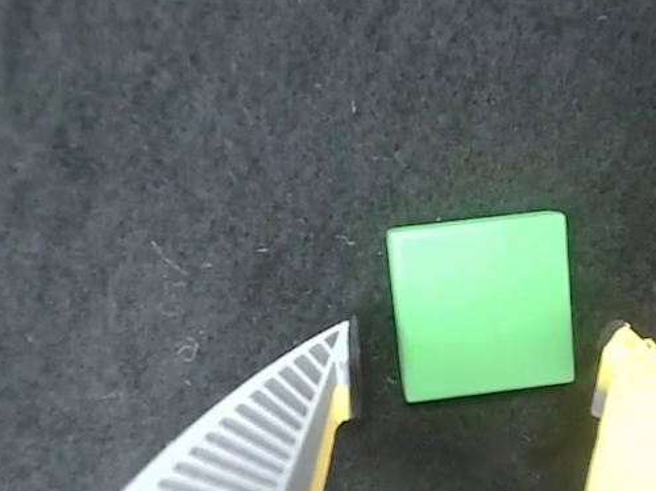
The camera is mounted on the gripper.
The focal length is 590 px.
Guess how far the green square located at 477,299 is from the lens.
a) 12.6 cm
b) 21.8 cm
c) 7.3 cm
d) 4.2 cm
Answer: a)
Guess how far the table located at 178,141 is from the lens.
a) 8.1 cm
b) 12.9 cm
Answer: b)
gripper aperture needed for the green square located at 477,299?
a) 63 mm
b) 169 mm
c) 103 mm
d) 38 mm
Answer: d)
